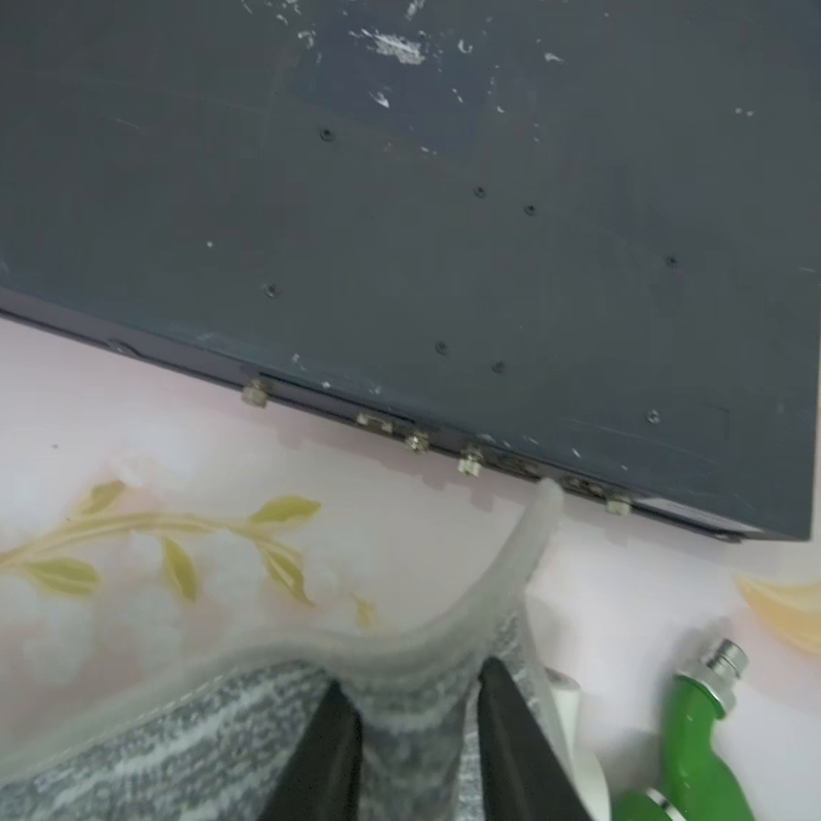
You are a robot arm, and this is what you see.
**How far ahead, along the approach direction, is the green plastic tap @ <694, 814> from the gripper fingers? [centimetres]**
Approximately 4.3 centimeters.

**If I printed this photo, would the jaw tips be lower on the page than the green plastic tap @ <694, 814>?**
No.

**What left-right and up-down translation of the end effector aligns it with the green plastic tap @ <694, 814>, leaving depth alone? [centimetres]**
Right: 11.1 centimeters, down: 12.9 centimeters.

